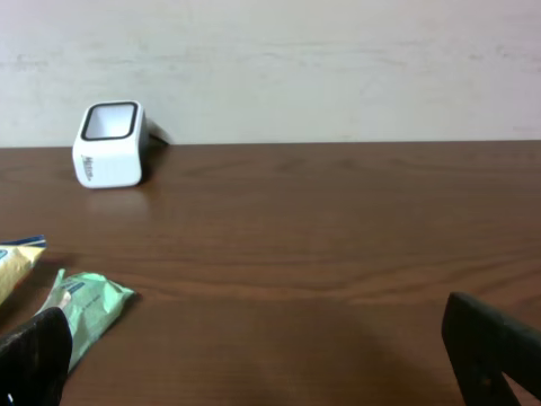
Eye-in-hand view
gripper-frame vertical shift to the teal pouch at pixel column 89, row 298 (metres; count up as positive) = -0.118
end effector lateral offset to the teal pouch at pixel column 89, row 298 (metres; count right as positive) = -0.126
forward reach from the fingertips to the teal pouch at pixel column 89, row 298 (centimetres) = 15.7
